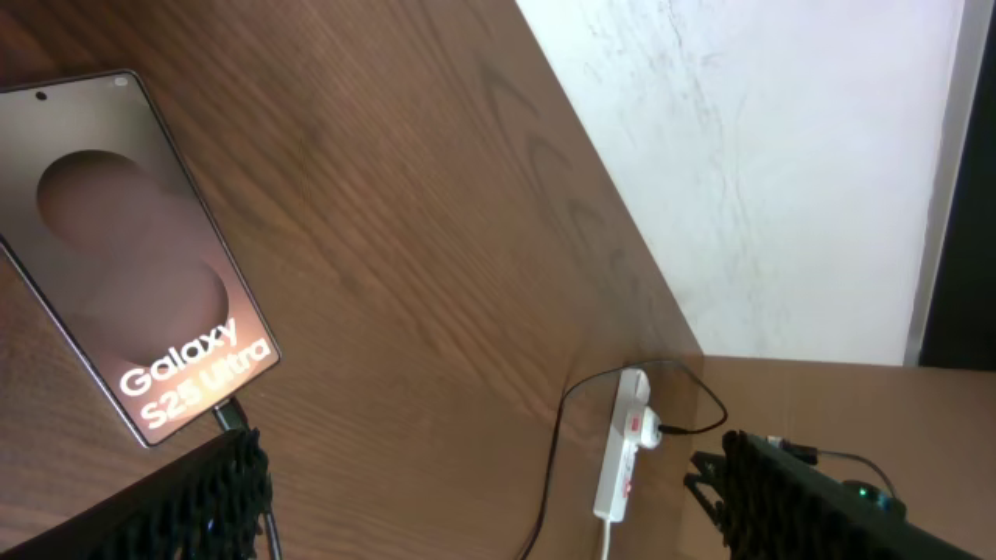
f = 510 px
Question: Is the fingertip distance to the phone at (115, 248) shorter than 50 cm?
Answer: Yes.

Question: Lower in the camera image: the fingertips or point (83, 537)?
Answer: Point (83, 537).

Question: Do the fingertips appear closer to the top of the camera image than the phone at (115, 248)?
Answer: No.

